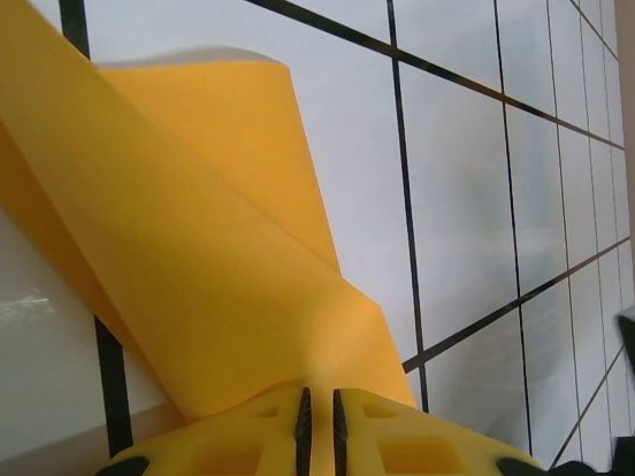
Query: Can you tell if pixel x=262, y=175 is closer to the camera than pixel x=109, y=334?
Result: No
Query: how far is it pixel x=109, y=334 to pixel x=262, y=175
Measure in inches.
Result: 1.7 inches
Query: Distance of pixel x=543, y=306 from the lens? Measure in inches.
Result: 10.0 inches
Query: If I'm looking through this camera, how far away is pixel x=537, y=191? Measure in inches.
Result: 10.1 inches
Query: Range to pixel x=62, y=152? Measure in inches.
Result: 2.6 inches
